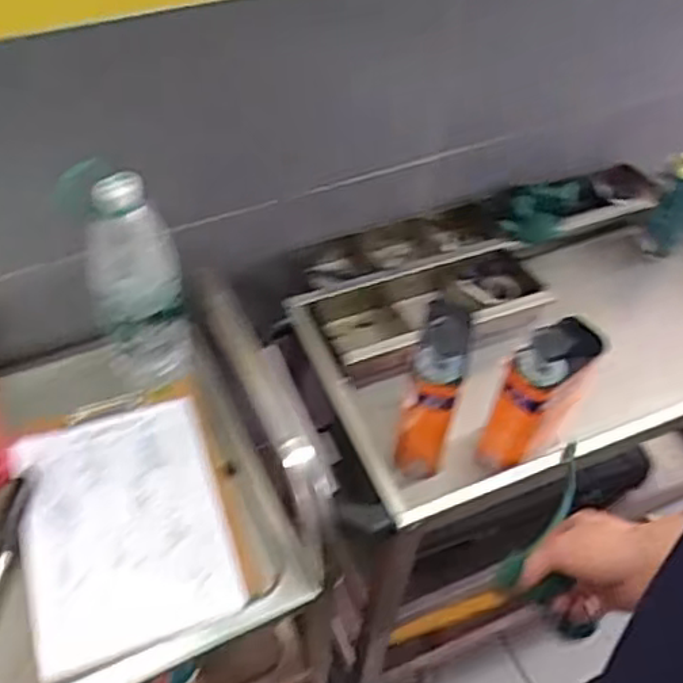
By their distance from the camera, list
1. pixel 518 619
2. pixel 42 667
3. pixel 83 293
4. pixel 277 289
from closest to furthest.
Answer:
1. pixel 42 667
2. pixel 83 293
3. pixel 277 289
4. pixel 518 619

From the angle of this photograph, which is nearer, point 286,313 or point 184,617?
point 184,617

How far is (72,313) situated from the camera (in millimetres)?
1072

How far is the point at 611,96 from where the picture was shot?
126.2cm

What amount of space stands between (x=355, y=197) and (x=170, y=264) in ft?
1.06

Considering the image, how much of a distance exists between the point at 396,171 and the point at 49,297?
50.2cm

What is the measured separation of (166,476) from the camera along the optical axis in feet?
3.26

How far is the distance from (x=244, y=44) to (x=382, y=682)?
43.31 inches

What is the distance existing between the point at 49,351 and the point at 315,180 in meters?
0.42

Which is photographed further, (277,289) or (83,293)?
(277,289)

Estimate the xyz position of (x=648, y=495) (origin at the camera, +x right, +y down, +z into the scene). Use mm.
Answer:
(508, 254, 1319)

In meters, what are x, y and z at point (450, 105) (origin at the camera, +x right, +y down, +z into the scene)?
(0.155, -0.337, 1.127)

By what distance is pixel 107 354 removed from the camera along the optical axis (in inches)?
43.68

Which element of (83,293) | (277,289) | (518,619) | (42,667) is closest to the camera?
(42,667)

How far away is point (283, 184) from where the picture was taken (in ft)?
3.56

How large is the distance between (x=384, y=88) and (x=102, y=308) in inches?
17.89

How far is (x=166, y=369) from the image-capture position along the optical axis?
1071mm

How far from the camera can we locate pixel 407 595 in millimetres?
1149

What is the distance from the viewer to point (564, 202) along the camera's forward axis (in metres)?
1.19

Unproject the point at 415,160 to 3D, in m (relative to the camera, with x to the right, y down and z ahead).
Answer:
(0.108, -0.264, 1.160)

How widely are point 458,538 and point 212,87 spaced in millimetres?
692

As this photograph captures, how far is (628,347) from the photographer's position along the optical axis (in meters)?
1.18
